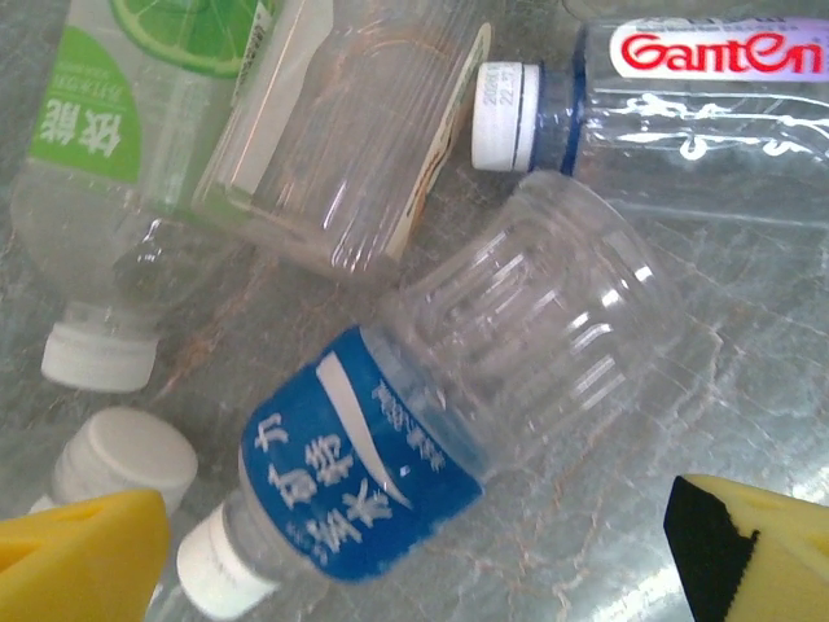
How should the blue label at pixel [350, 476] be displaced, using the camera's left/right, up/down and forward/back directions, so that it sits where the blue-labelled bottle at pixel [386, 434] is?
0.9 cm right, 1.1 cm up, 0.1 cm back

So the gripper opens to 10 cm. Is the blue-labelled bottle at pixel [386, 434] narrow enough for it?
yes

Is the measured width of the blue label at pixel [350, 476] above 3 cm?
yes

